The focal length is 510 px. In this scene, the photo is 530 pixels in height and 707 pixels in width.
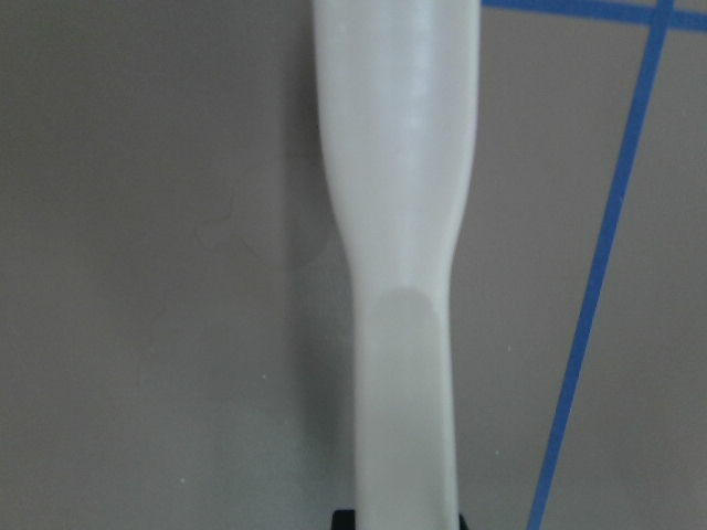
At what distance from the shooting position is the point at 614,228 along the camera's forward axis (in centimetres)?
31.4

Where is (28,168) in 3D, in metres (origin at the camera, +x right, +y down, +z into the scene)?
(-0.182, -0.053, 0.284)

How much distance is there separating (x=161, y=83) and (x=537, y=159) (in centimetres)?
21.5

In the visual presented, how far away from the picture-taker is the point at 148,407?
1.094 ft

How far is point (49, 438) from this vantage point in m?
0.34

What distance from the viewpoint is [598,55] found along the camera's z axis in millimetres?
283

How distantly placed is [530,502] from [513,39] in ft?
1.04

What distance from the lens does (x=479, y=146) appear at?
0.29 metres

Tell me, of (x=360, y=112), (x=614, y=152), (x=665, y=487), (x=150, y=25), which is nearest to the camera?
(x=360, y=112)

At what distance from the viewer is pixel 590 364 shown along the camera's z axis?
34.3cm

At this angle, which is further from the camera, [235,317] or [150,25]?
[235,317]

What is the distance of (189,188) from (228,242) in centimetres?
3.8

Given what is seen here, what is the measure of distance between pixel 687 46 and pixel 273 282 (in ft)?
0.89

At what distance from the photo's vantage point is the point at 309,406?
1.114ft

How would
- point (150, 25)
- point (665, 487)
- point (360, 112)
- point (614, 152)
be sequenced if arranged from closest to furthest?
point (360, 112) → point (150, 25) → point (614, 152) → point (665, 487)

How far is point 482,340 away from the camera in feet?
1.09

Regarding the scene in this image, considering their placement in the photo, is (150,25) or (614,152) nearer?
(150,25)

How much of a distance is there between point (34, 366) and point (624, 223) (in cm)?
37.8

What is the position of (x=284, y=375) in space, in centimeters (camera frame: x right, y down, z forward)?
(-4.6, 7.3, 33.2)

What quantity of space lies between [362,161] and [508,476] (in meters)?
0.28

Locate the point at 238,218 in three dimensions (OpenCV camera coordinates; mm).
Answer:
(-68, -27, 299)

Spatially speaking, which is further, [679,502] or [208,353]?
[679,502]

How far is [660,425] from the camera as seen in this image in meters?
0.36
